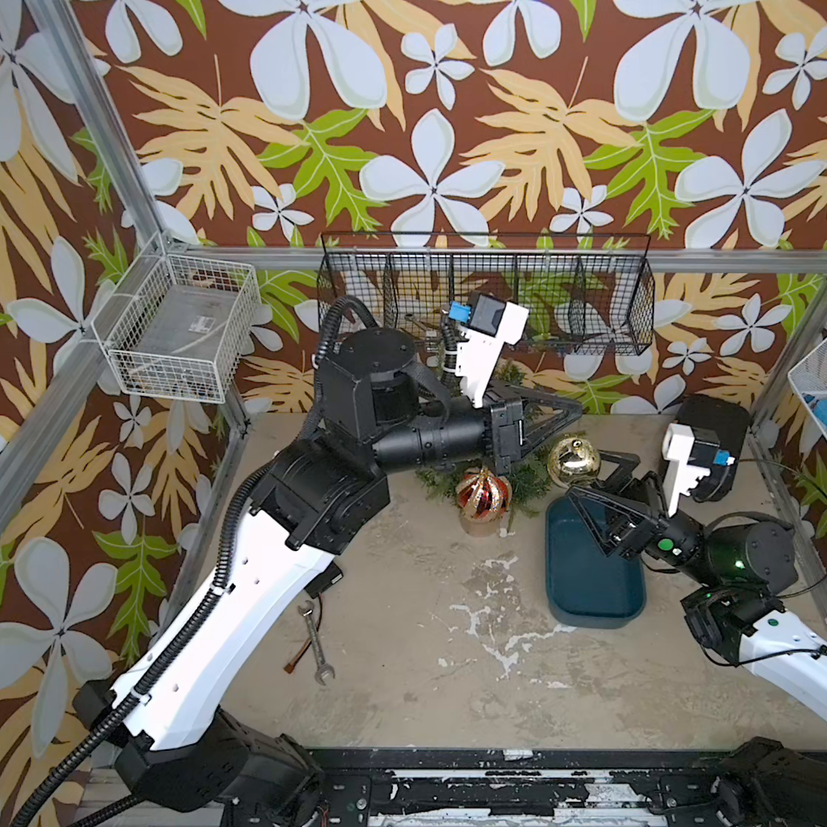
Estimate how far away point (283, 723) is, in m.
0.831
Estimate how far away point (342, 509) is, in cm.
40.4
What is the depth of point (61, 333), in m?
0.728
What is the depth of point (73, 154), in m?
0.751
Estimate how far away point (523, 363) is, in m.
1.158
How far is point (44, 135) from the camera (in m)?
0.700
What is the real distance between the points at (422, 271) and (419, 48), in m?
0.310
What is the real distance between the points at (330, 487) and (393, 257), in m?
0.651
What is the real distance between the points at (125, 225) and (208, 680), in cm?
80.6
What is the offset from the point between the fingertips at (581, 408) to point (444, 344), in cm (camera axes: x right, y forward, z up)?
-12.4, -5.1, 4.8
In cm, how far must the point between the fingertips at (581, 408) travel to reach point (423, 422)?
15.2
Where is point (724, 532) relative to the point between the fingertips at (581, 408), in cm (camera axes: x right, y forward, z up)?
15.3, 4.4, -12.0
